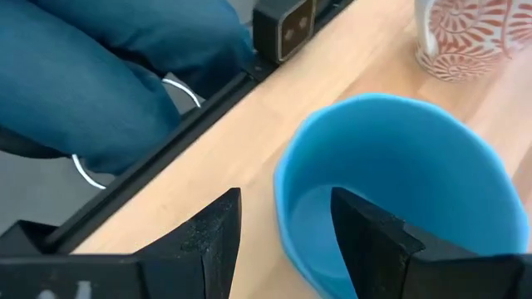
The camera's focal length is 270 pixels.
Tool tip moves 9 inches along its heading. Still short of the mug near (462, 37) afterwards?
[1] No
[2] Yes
1
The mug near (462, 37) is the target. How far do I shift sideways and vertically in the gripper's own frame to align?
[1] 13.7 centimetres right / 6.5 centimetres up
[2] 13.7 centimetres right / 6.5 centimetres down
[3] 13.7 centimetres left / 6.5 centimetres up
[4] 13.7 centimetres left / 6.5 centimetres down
1
